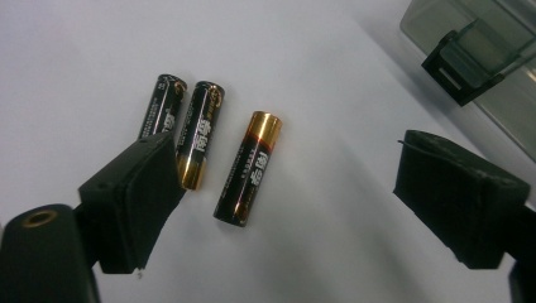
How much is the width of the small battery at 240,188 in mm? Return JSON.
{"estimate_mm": 13}
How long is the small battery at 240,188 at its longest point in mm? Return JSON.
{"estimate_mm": 49}
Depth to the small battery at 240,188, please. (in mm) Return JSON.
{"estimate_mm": 113}
